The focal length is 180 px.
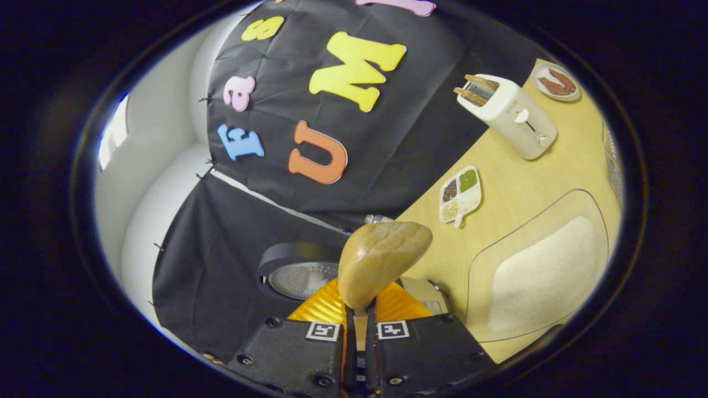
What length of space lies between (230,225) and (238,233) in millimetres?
77

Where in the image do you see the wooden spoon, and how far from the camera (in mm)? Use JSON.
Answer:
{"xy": [381, 260], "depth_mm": 75}

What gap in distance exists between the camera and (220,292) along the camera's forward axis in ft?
2.654

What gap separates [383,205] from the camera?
0.891 m

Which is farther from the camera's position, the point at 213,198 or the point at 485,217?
the point at 213,198

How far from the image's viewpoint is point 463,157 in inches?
21.60

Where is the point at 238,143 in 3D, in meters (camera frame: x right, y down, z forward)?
(-0.705, -0.410, 0.841)

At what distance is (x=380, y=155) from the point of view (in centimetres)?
70.6

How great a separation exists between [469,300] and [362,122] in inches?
28.49

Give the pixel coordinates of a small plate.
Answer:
(556, 82)

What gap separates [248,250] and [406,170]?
3.582 feet

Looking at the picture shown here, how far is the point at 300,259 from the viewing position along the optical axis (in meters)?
0.222

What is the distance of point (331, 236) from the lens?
40.09 inches

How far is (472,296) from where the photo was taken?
265 mm

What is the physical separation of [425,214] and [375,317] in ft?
2.048

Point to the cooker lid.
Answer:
[301, 276]

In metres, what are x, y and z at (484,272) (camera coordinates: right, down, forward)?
(0.269, 0.164, 0.270)

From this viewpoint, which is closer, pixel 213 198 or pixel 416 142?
pixel 416 142

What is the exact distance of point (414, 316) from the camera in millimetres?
74

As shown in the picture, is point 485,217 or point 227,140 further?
point 227,140
